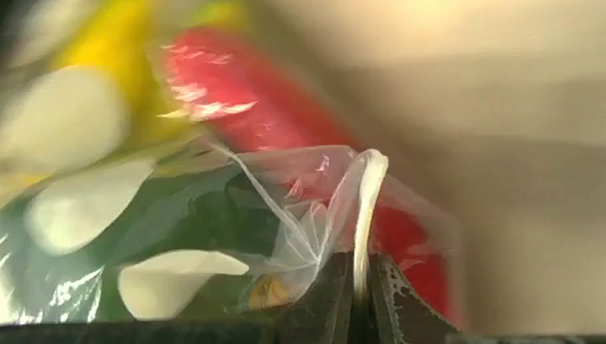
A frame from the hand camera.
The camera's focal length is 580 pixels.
Q1. Estimate, in the real 3D scene, the distance from the spot at pixel column 279, row 144 to the spot at pixel column 332, row 47. No need to be exact.
A1. 5 centimeters

Q2. Quick sanity check: the spot at pixel column 252, row 210 more than 30 centimeters out from the camera?
A2. no

Q3. Camera-to-spot at pixel column 239, row 290 range? No need to be exact.
A3. 15 centimeters

Q4. Kindly provide the distance between the spot at pixel column 332, row 22 and the spot at pixel column 390, row 4. No need to be exact.
A4. 3 centimeters

Q5. Which is closer to where the photo was taken from, the spot at pixel column 279, row 144 or the spot at pixel column 332, row 47?
A5. the spot at pixel column 279, row 144

